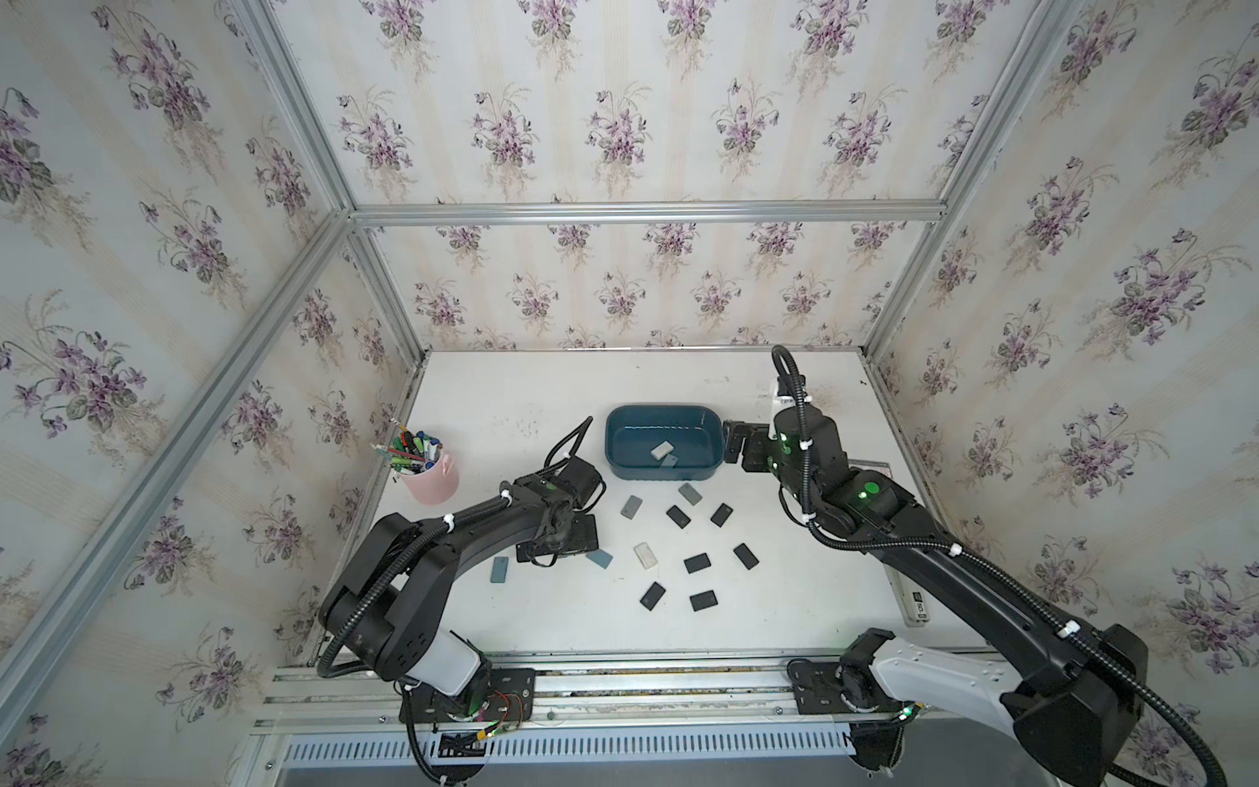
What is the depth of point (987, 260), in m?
0.899
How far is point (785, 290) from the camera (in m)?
1.153
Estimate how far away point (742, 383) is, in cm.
115.9
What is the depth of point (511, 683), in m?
0.753
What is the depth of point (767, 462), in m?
0.659
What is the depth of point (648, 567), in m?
0.867
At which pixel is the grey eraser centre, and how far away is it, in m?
(631, 505), 0.948 m
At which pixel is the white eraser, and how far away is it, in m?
(642, 551), 0.885 m
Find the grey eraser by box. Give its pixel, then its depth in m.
(689, 494), 0.964 m
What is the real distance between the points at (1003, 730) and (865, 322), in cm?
92.1
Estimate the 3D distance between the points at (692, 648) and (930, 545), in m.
0.452
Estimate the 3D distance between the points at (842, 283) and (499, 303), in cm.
81.4
